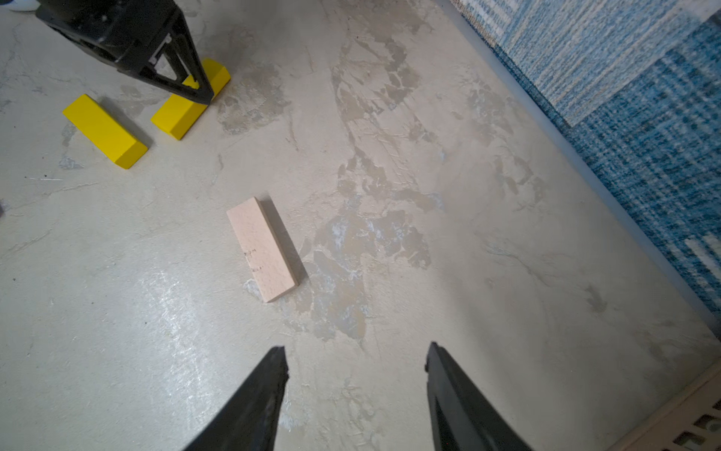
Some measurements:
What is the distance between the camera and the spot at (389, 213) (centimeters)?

25.3

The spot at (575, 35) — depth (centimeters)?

24.9

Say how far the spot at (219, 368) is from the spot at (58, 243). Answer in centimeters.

19.9

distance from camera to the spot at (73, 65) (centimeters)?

30.3

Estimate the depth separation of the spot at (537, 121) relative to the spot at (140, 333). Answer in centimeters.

6.3

